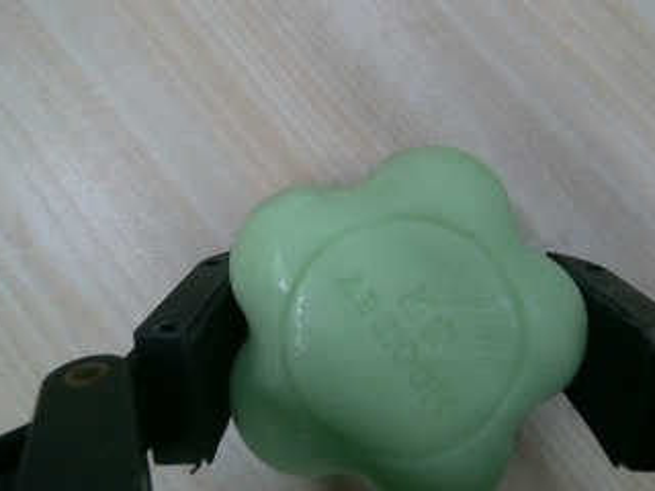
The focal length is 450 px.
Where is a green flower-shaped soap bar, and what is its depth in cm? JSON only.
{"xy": [416, 318], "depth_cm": 6.6}
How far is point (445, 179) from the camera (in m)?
0.071
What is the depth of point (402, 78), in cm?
11.2
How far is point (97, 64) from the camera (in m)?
0.111
